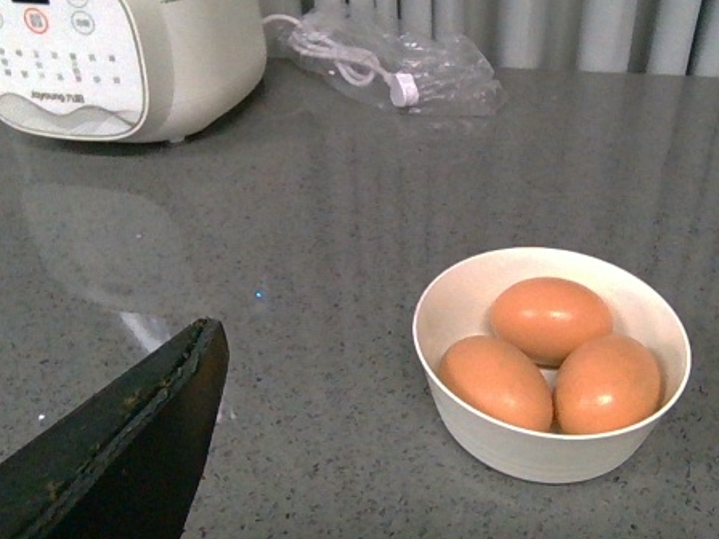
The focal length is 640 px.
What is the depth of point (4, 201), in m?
0.46
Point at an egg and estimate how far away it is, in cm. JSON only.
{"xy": [483, 369], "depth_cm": 26.4}
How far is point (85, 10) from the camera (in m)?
0.45
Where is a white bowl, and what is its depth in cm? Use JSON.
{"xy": [451, 305], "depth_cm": 31.1}
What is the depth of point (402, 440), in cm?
28.2
